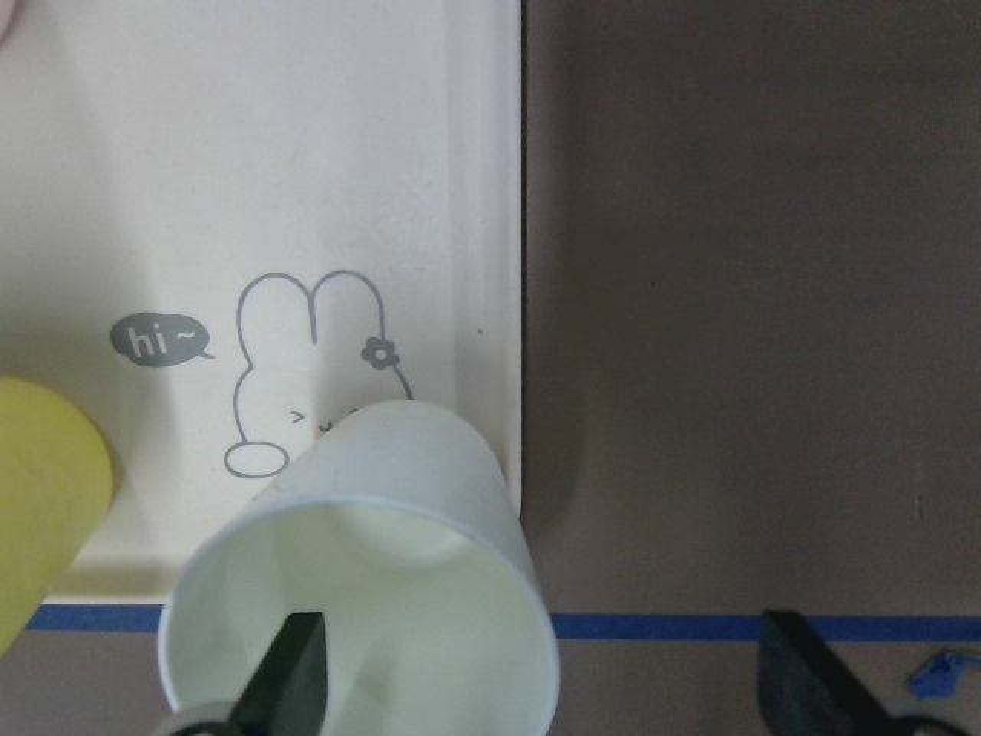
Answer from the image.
<question>If the jaws kept going straight ahead, would they pass within 31 mm of the cup at <387, 532>? Write 1 for yes and 0 for no.</question>
<answer>0</answer>
<question>How much does the wrist need to advance for the fingertips to be even with the cup at <387, 532> in mm?</question>
<answer>63 mm</answer>
